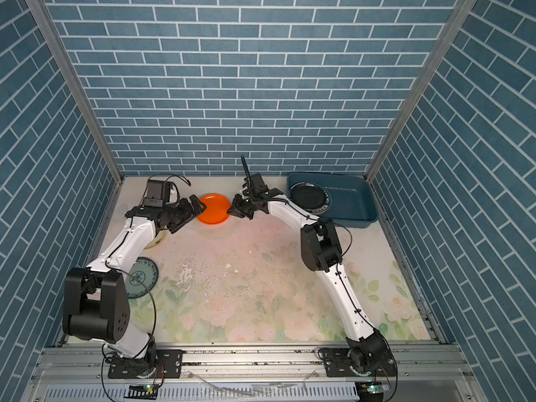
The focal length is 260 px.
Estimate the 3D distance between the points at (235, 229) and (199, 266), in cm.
21.0
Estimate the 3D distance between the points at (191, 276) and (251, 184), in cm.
39.1
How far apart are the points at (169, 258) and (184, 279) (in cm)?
10.8
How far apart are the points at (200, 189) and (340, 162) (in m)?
0.665
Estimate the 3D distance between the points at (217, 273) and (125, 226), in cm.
44.6
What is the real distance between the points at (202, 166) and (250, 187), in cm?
41.5
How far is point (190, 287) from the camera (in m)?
0.902
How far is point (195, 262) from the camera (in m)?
0.967
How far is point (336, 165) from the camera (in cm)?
124.6
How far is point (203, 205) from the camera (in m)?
0.867
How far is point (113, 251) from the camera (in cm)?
50.9
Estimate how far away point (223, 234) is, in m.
1.051
